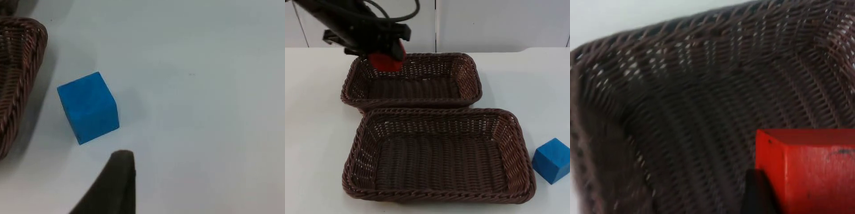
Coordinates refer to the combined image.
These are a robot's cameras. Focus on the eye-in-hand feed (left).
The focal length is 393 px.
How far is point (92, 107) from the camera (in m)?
0.406
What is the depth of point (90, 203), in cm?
8.5
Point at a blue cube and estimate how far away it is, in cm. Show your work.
Location: (89, 107)
Edge pixels: (78, 79), (102, 135)
Apparent size = √((102 − 78)² + (135 − 79)²) = 61 px
Real size ≈ 6.8 cm
Depth = focal length × real size / apparent size = 393 × 6.8 / 61 = 43.8 cm
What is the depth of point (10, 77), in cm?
47.9
